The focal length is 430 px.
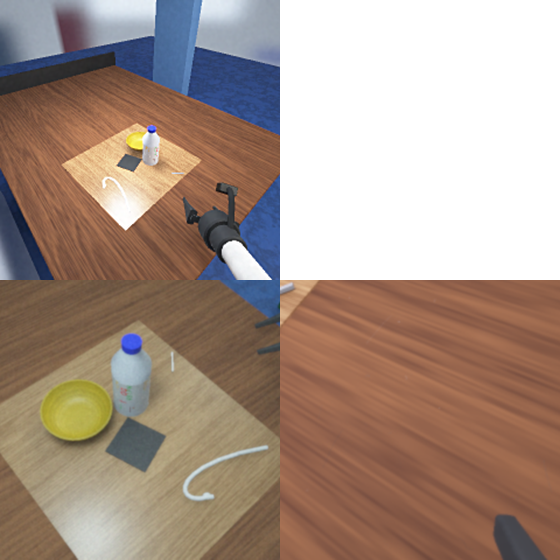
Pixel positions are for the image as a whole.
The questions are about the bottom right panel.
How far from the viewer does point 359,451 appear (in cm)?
18.2

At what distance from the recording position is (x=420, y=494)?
16.9 cm

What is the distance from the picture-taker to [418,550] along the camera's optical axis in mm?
159

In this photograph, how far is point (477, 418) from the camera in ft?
0.596

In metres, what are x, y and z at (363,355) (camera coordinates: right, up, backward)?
(-0.028, 0.031, -0.207)

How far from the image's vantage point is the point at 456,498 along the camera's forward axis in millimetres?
167

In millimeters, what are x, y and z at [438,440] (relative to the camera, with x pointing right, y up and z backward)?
(7, -8, -179)

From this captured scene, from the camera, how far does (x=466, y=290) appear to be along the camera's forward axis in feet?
0.711

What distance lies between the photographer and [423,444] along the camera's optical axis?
17.9cm

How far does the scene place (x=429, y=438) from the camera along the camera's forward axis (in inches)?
7.10

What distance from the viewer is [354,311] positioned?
22.3 cm
